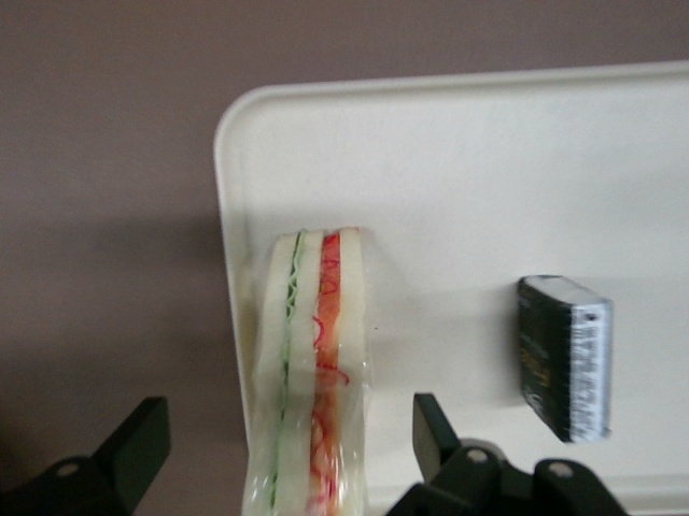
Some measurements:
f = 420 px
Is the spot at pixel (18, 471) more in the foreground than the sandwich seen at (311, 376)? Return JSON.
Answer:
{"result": false}
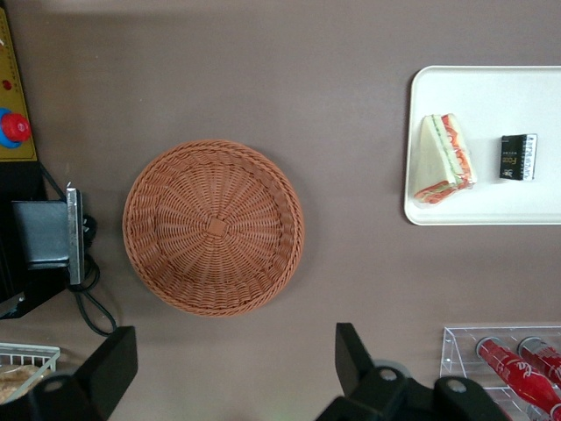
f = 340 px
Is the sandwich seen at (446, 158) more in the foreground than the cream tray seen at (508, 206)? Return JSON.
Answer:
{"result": true}
